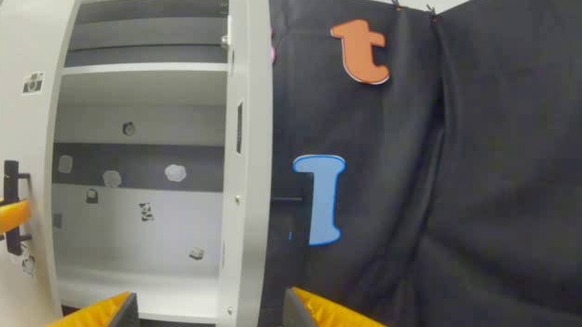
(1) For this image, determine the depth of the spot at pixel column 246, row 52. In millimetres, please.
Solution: Approx. 182 mm
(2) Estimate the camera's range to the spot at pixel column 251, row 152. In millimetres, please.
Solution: Approx. 167 mm
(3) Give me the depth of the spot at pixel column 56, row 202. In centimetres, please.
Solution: Approx. 58.5 cm
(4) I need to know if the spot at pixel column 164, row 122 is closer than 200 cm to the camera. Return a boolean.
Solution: True
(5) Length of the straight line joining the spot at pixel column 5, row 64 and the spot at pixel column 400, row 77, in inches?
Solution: Approx. 41.2 in
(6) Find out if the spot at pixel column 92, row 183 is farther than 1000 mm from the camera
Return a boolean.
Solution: False
